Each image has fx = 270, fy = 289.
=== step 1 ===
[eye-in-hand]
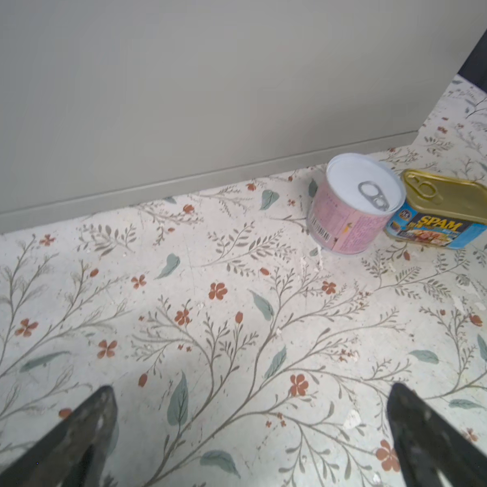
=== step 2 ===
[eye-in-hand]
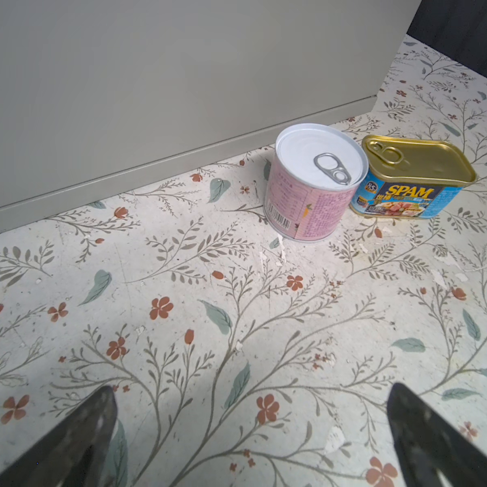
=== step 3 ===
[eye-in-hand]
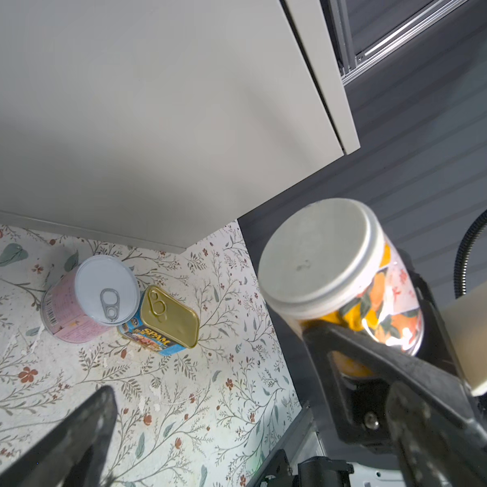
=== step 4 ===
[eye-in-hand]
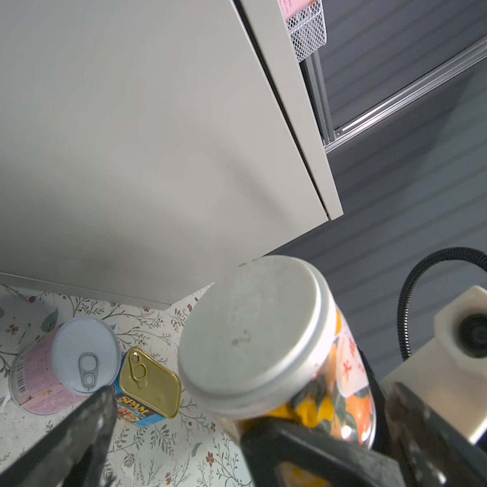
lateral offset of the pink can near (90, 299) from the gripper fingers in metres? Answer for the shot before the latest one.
0.16 meters left

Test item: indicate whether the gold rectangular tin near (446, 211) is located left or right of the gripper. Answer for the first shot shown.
right

